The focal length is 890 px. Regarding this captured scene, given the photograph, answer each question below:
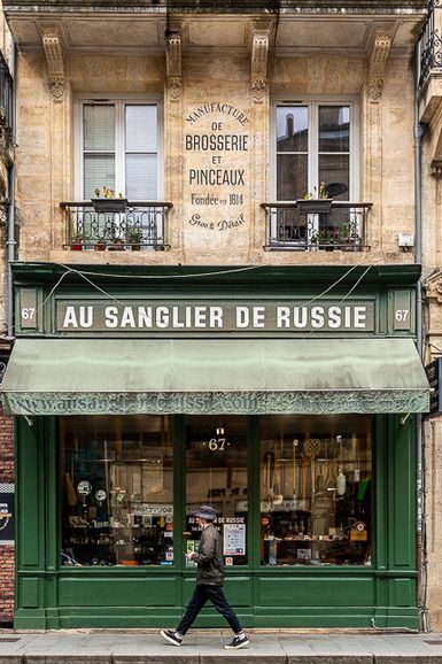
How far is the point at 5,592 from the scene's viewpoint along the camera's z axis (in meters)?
12.2

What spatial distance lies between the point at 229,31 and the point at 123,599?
798cm

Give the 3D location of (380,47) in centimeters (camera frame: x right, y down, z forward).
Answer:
(223, -398, 1244)

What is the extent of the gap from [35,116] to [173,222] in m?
2.50

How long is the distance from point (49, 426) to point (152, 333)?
6.25ft

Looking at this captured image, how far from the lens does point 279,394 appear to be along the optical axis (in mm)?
11421

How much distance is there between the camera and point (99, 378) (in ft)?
38.3

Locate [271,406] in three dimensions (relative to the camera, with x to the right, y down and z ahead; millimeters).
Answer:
(645, 945, 11424)

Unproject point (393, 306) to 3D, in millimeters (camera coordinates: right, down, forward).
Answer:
(2423, -364, 12572)

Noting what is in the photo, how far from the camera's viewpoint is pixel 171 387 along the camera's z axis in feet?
37.8

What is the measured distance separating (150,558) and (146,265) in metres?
4.07

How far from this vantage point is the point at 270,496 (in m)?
12.6

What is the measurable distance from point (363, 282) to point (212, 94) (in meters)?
3.45

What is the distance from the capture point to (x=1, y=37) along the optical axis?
41.7ft

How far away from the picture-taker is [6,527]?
12.3 meters

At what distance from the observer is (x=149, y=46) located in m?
12.7

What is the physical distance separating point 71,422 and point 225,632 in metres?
3.54

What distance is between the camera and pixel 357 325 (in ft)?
41.3
